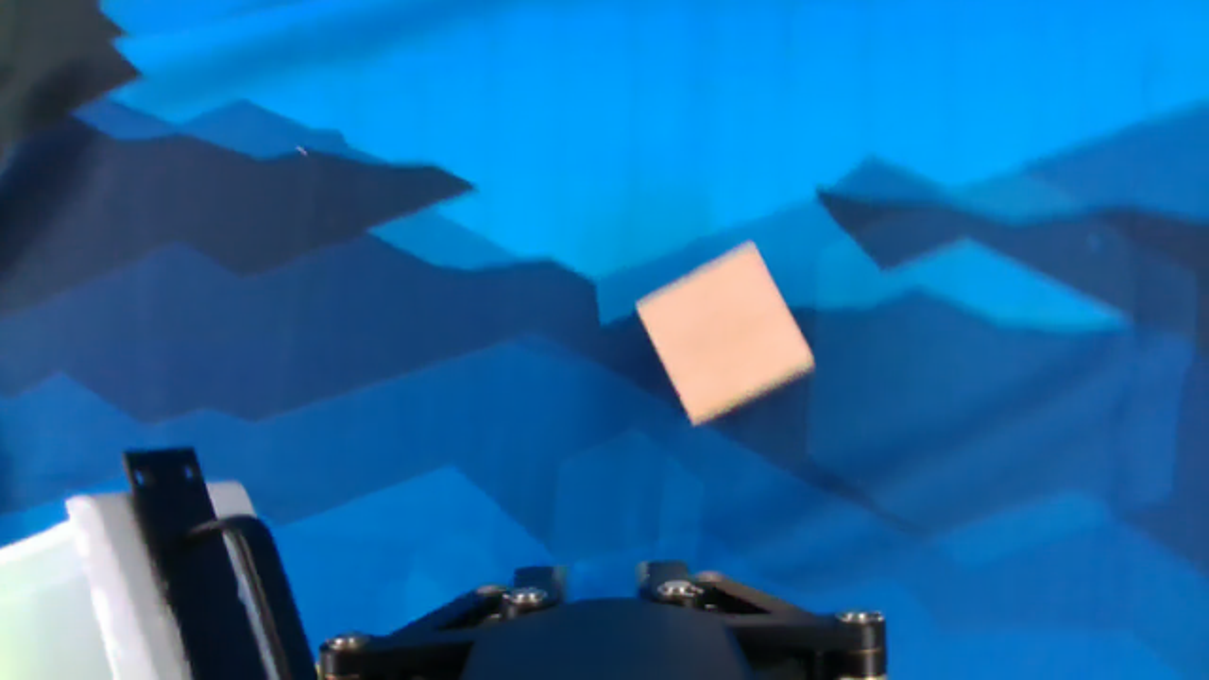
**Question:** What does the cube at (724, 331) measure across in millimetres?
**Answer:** 60 mm

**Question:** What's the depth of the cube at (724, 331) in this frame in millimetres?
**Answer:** 384 mm

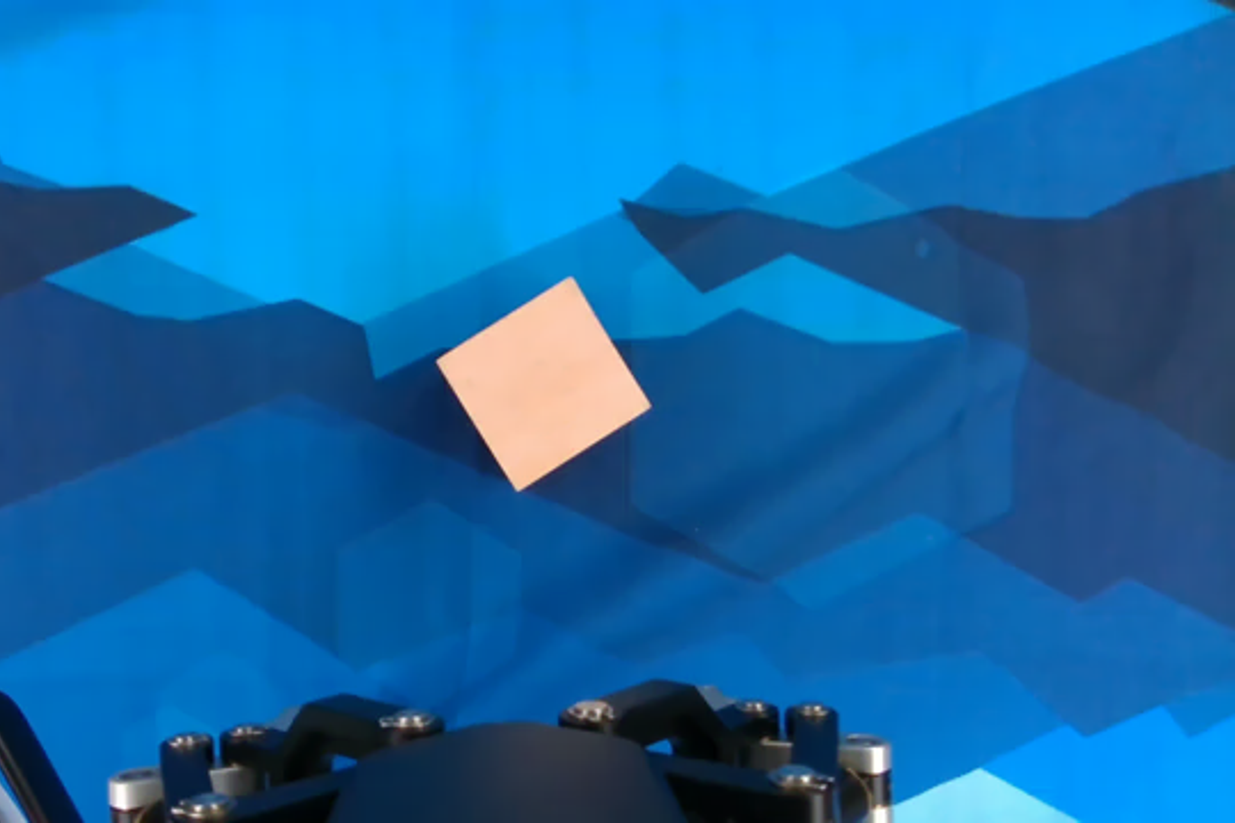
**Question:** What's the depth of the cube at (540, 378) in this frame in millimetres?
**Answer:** 389 mm

